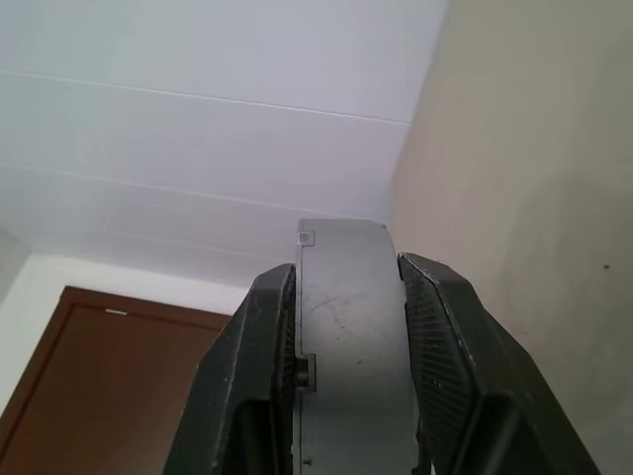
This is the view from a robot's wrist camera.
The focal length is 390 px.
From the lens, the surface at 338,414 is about 7.8 centimeters away.
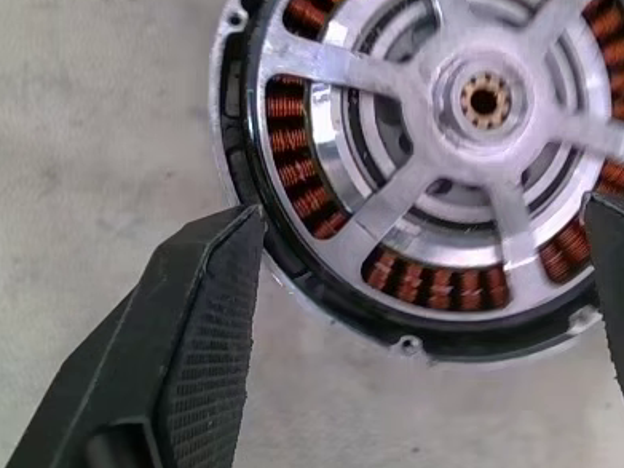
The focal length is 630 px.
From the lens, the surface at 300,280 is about 11.9 centimeters away.
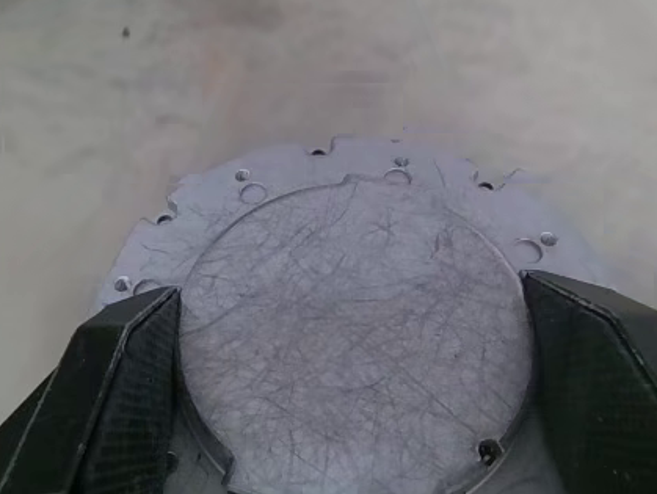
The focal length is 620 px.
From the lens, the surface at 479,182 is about 12.2 centimeters away.
